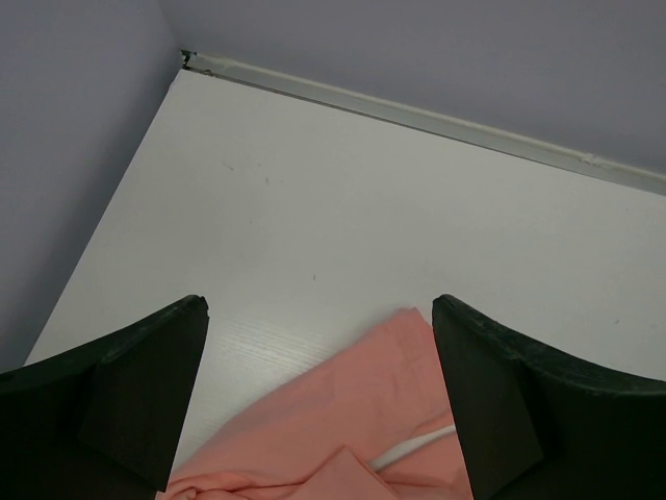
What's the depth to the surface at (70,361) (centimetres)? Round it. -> approximately 9 cm
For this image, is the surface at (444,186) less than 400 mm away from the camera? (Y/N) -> N
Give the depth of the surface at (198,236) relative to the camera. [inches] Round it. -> approximately 20 in
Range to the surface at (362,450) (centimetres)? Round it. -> approximately 40 cm
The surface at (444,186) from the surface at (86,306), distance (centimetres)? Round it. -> approximately 46 cm
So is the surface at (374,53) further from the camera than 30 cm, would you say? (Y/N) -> Y
